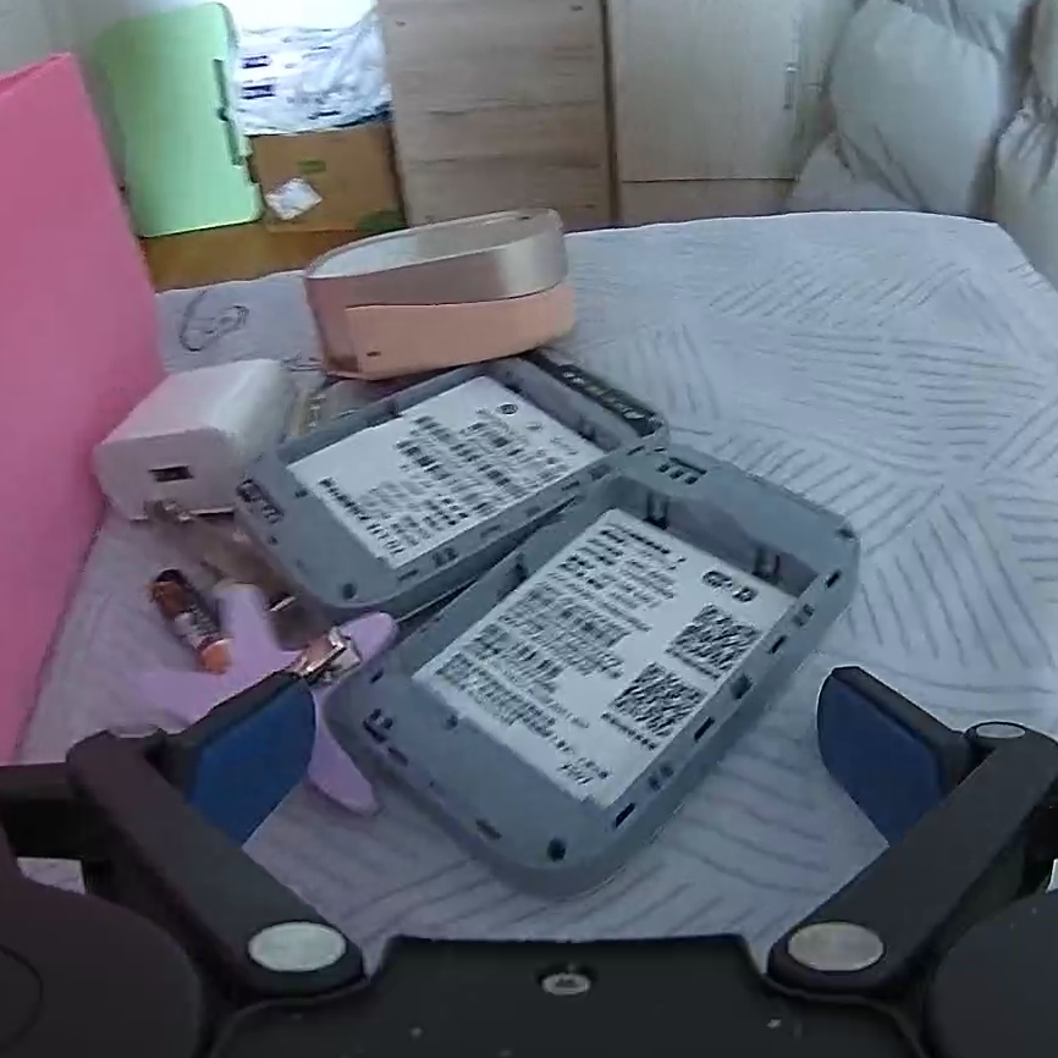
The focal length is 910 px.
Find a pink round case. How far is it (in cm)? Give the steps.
Pixel: (442, 295)
Opposite edges: (315, 322), (568, 269)
Apparent span = √((568 − 315)² + (322 − 269)²) = 258 px
Physical span ≈ 6.6 cm
Distance from the camera = focal length × physical span / apparent span = 910 × 6.6 / 258 = 23.3 cm
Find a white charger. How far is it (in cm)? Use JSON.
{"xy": [198, 435], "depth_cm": 20.0}
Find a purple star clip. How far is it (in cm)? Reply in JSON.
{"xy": [248, 632], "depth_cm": 16.8}
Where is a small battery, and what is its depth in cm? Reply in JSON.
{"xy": [192, 612], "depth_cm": 18.1}
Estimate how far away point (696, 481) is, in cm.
18.5
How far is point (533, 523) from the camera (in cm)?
18.4
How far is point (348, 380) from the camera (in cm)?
23.8
